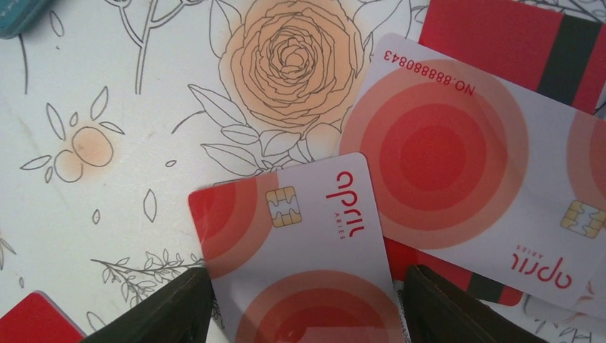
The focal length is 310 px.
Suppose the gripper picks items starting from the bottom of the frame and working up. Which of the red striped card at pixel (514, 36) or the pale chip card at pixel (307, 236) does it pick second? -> the red striped card
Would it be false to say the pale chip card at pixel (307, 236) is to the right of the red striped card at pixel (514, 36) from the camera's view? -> yes
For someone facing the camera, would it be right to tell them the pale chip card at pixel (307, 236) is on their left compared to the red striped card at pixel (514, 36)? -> no
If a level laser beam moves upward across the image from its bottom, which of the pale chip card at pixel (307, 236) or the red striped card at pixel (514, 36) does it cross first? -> the pale chip card
